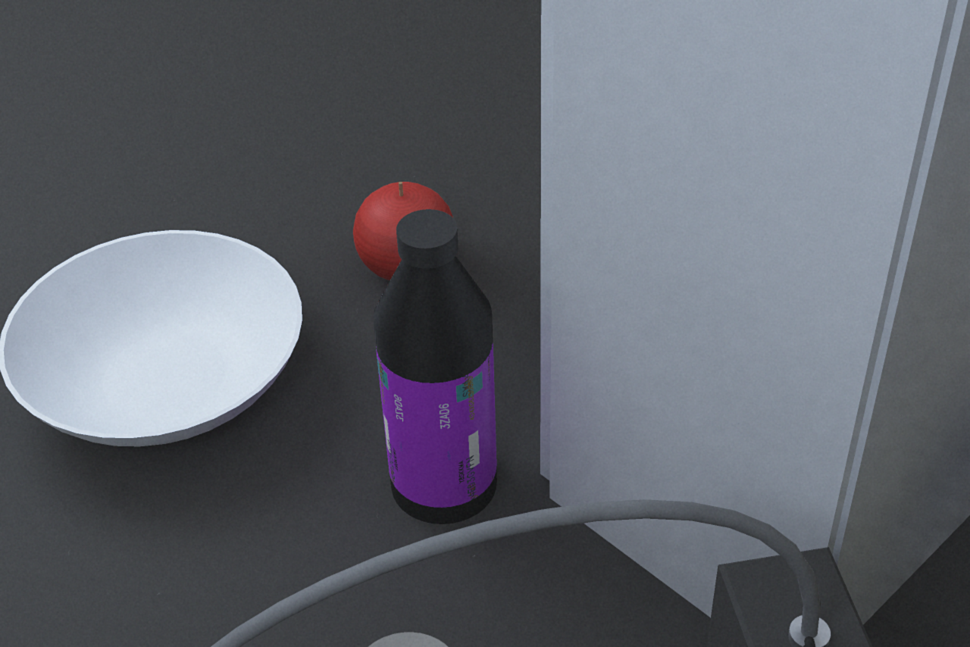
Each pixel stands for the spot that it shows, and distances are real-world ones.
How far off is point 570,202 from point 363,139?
0.442m

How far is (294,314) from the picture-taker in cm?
88.9

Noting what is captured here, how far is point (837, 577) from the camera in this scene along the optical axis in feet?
2.056

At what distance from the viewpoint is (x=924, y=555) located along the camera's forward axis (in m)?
0.786

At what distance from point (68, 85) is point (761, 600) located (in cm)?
76.0

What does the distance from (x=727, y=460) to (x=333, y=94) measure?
1.834 feet

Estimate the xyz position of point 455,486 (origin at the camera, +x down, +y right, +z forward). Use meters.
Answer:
(0.089, -0.016, 0.800)

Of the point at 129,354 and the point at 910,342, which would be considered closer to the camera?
the point at 910,342

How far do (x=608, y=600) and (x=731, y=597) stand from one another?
0.544 ft

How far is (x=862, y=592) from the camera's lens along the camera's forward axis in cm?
73.2

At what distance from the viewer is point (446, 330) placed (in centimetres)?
72.6

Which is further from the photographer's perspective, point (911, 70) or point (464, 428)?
point (464, 428)

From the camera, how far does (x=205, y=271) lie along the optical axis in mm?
945

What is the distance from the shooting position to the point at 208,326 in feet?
3.073

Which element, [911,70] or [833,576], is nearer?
[911,70]

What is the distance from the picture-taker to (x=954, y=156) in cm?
53.0

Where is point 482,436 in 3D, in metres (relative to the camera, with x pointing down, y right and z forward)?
(0.061, -0.001, 0.787)
